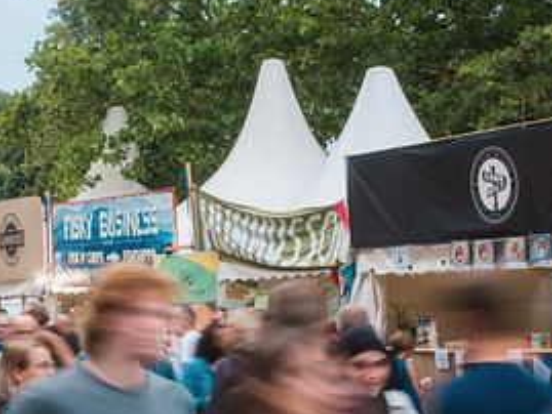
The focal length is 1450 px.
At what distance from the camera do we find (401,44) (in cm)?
2622

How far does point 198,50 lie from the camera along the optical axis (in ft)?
92.0

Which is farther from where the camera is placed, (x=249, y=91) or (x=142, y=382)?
(x=249, y=91)

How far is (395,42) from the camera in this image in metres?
26.1

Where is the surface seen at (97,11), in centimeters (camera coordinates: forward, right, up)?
(2950, -361, 395)

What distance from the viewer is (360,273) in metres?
15.6

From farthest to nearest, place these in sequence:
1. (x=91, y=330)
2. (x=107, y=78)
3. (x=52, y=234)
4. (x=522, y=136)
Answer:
(x=107, y=78), (x=52, y=234), (x=522, y=136), (x=91, y=330)

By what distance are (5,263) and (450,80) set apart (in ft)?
28.2

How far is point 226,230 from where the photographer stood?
17625mm

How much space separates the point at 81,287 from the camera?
21639mm

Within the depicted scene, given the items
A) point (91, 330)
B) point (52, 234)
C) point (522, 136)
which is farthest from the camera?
point (52, 234)

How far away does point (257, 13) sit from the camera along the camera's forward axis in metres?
27.7

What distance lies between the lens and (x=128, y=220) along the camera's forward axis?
20.0m

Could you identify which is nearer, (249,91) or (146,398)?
(146,398)

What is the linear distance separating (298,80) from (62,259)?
22.7 feet

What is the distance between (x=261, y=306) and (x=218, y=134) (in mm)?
11106

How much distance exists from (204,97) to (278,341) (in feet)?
81.2

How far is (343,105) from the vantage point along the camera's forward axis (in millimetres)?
27158

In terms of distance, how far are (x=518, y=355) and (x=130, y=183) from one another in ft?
79.0

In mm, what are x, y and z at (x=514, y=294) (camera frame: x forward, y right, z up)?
(4375, 705, -261)

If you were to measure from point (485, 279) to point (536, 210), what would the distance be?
881cm

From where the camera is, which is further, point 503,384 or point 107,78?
point 107,78

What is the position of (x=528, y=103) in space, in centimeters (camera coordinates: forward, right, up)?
(2468, 417, 170)
